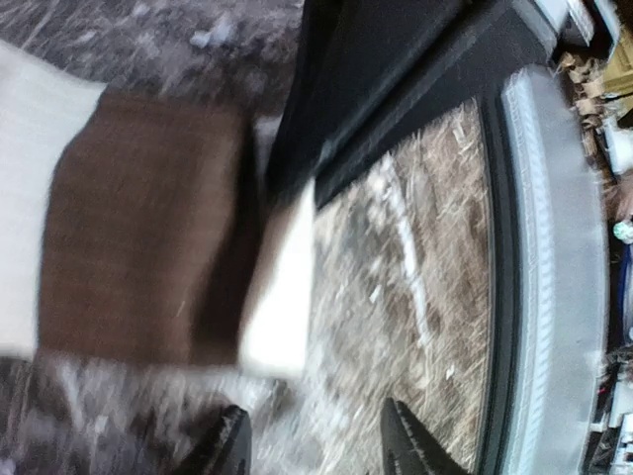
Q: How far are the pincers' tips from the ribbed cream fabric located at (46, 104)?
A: 122 millimeters
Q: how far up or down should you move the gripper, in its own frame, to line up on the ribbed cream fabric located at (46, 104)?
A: up 93 millimeters
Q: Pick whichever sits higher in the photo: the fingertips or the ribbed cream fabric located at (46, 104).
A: the ribbed cream fabric located at (46, 104)
